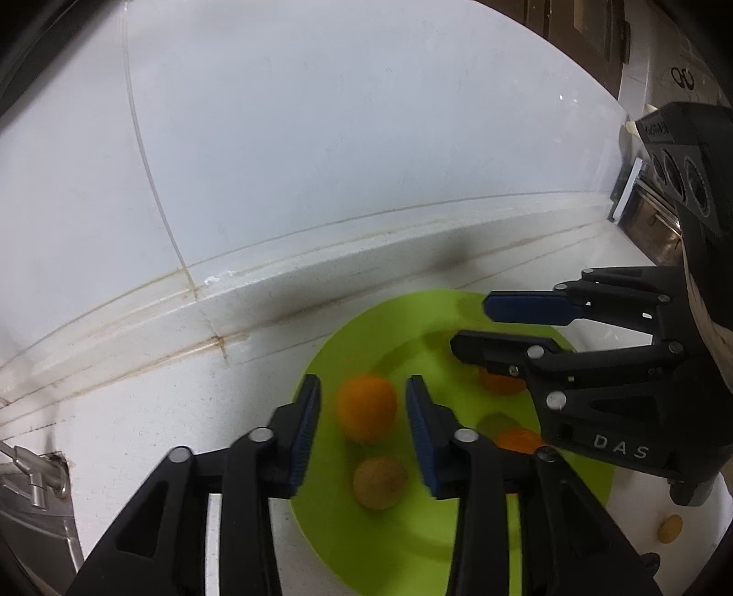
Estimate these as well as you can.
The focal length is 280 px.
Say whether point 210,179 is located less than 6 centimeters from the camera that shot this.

No.

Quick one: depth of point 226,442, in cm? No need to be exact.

15 centimeters.

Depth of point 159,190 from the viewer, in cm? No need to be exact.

12 centimeters.

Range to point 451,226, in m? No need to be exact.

0.23 meters.

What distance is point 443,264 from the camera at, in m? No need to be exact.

0.26 meters.

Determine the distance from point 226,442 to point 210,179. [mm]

158 millimeters.

